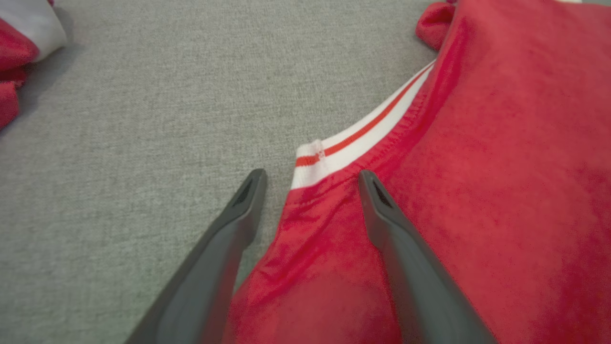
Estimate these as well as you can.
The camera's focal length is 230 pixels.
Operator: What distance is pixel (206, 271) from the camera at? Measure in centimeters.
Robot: About 6.3 cm.
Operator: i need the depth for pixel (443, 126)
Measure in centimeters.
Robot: 11.2 cm.
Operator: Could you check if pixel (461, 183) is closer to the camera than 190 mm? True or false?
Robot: True.
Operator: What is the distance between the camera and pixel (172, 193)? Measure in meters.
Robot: 0.094 m, roughly.
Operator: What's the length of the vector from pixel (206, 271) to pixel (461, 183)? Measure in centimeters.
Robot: Best guess: 10.3 cm.
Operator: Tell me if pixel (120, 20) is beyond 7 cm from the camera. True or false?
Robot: True.
